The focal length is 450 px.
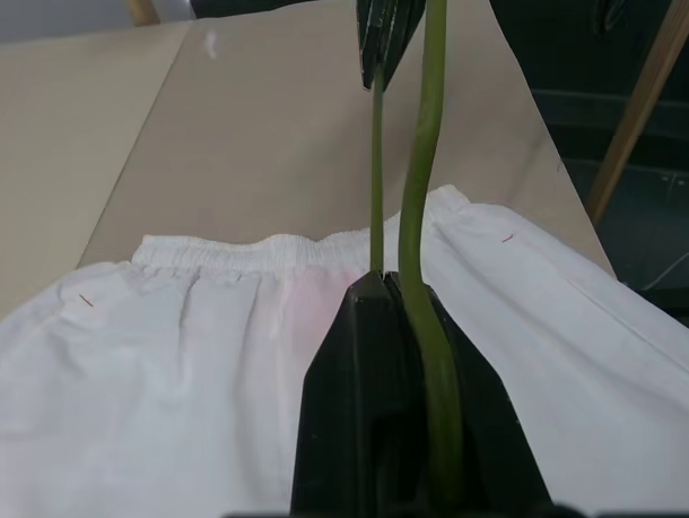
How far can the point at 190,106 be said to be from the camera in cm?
47.2

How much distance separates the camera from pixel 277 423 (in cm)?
23.1

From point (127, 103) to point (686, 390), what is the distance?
21.74 inches

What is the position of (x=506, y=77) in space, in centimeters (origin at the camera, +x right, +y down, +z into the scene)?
(15.7, -17.7, 43.2)

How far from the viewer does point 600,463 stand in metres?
0.202

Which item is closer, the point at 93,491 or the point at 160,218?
the point at 93,491

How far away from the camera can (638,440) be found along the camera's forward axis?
0.673 ft

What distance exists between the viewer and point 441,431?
61 mm

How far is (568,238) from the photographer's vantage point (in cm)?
30.0

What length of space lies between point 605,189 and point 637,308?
69.3 centimetres

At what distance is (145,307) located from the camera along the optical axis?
0.287 m

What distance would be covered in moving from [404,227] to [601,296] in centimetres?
20.6

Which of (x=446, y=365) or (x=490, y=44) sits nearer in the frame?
(x=446, y=365)

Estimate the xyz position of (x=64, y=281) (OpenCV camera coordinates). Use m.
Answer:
(-0.194, 0.015, 0.302)

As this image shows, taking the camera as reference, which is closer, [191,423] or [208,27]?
[191,423]

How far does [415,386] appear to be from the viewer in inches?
2.49

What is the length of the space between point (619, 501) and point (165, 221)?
0.347m

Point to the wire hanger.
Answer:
(420, 161)
